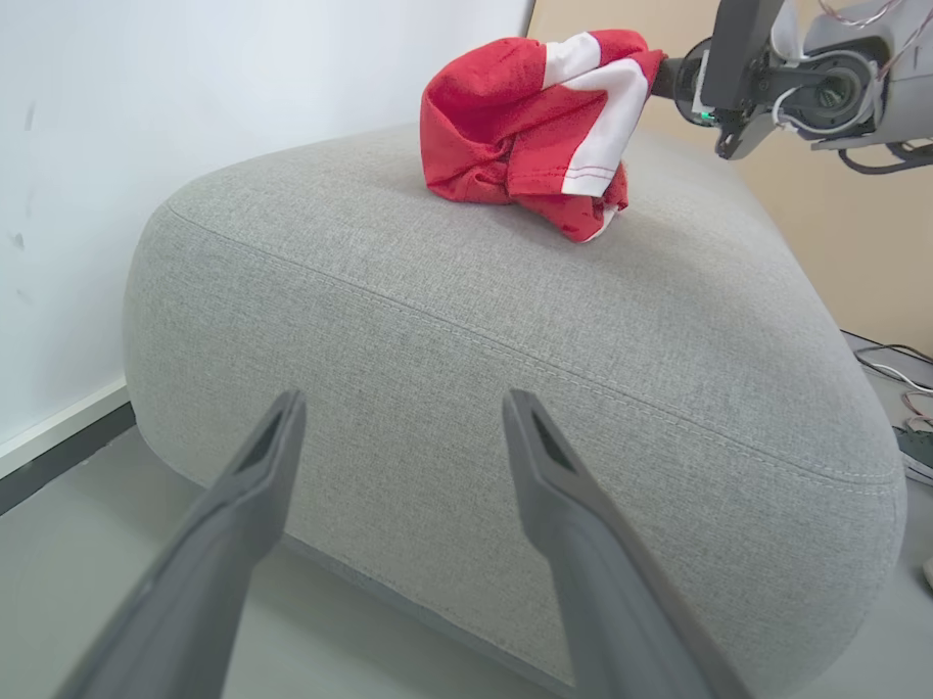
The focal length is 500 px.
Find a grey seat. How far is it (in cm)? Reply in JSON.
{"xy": [462, 338], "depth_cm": 28.8}
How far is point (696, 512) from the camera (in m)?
0.259
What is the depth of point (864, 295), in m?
1.222
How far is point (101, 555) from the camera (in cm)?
44.8
